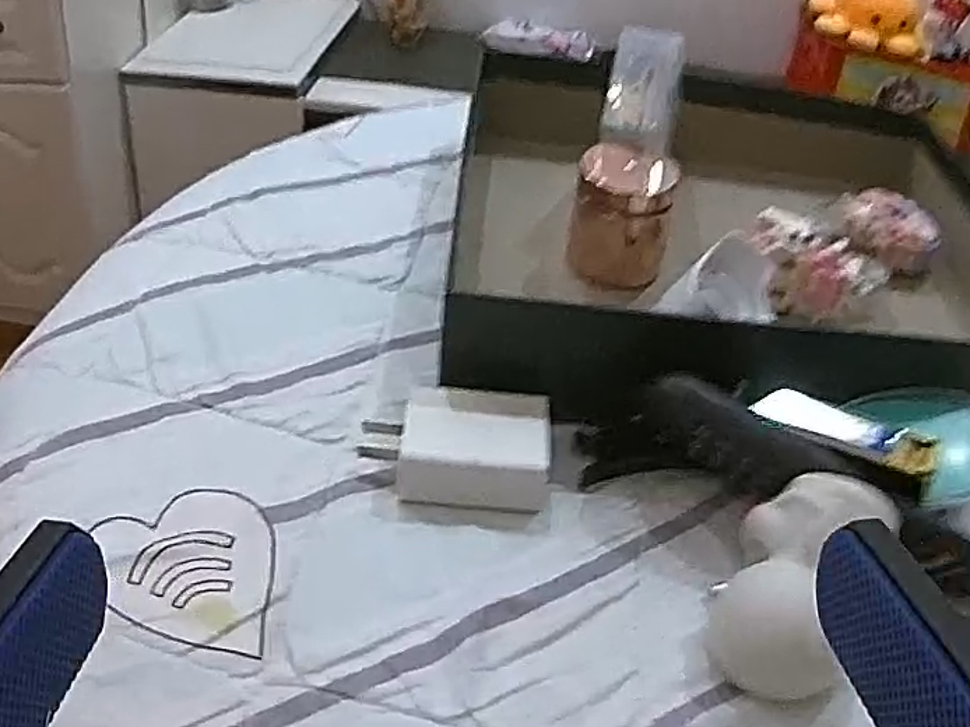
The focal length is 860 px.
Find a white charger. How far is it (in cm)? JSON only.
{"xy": [474, 450], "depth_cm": 28.1}
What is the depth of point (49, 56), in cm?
108.1
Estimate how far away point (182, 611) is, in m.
0.239
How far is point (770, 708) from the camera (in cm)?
22.4
